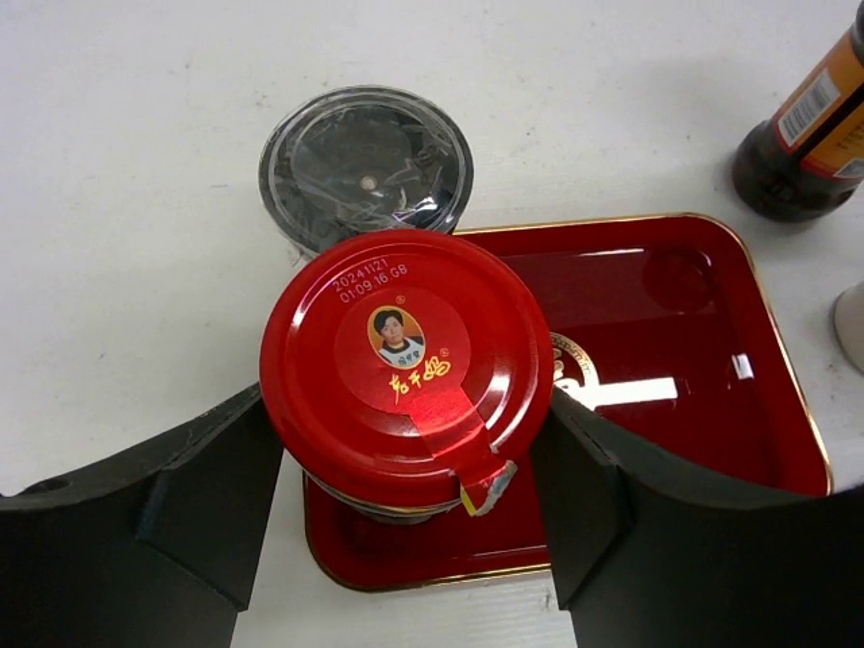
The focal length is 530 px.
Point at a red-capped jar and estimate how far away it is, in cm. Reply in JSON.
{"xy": [407, 350], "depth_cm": 11.3}
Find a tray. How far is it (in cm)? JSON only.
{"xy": [652, 300], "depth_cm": 28.8}
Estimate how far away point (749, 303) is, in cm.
27.6
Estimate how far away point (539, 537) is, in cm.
24.1
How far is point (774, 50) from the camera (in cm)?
36.7
